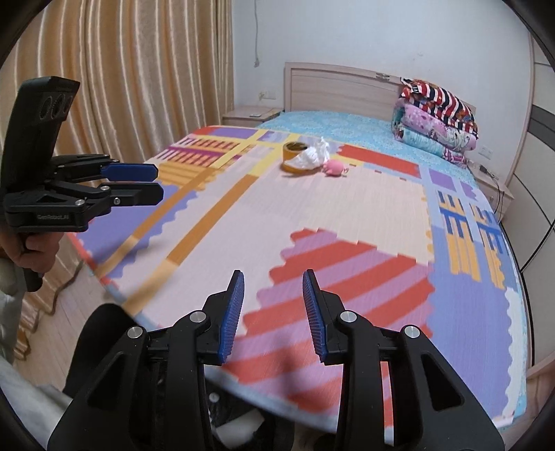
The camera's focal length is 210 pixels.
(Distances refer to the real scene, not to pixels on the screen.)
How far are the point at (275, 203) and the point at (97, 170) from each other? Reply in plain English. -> The point at (97, 170) lies at a distance from the point at (275, 203) of about 23.0 cm.
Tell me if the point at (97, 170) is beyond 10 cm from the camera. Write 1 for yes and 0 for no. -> 1
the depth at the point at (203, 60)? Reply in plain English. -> The range from the camera to the point at (203, 60) is 136.6 cm.
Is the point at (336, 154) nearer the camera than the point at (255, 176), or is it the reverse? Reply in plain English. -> When the point at (336, 154) and the point at (255, 176) are compared by distance to the camera, the closer is the point at (255, 176).
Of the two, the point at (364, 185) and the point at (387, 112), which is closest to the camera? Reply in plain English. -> Weighing the point at (364, 185) against the point at (387, 112) for camera distance, the nearer is the point at (364, 185).
